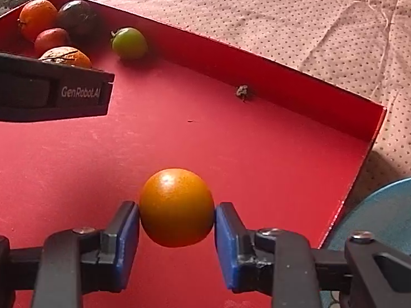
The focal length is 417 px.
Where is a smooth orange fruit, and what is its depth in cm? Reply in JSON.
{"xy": [177, 214], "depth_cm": 13.3}
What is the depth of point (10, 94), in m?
0.123
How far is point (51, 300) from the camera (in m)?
0.066
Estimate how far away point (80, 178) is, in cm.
26.2
